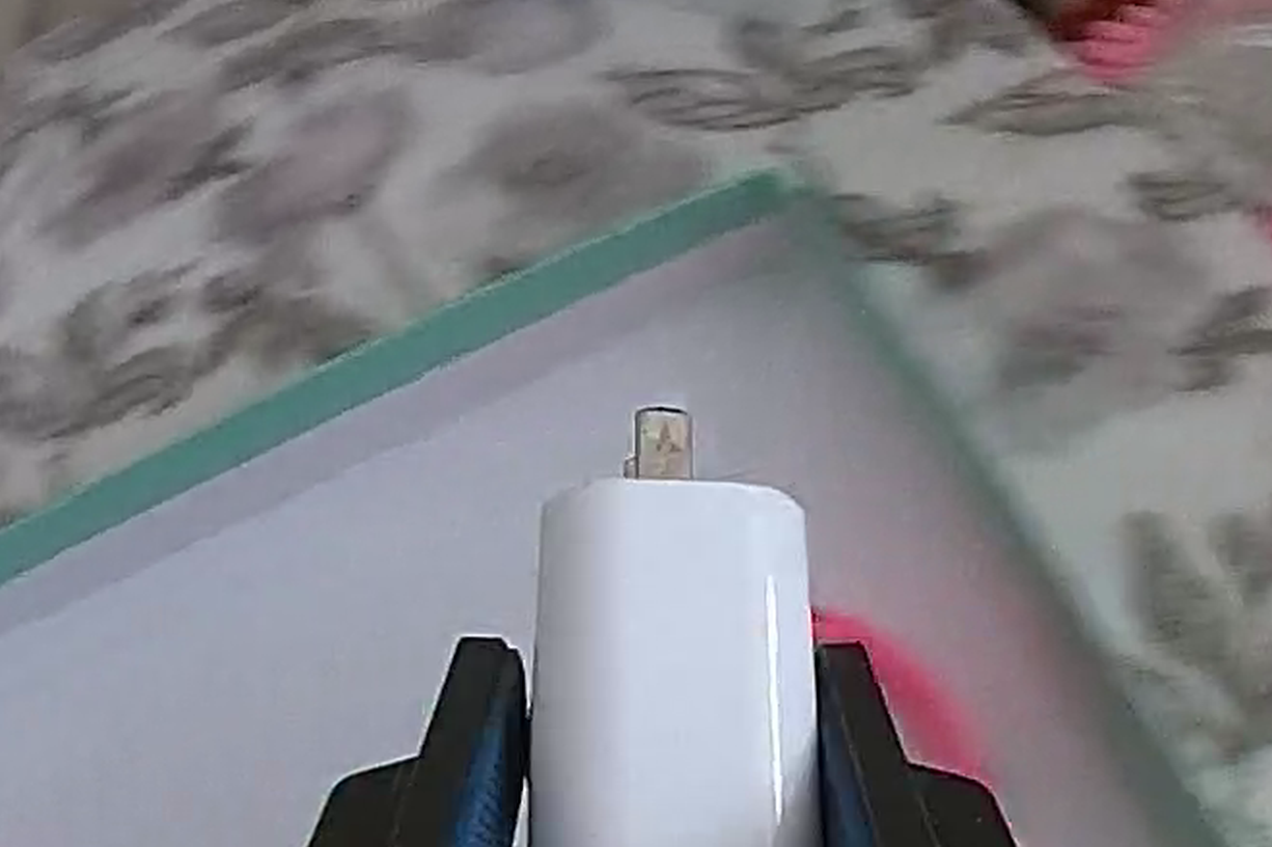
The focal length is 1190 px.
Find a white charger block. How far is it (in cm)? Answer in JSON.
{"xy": [674, 685], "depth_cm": 9.8}
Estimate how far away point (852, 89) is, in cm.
30.9
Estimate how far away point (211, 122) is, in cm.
36.8
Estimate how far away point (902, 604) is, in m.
0.222
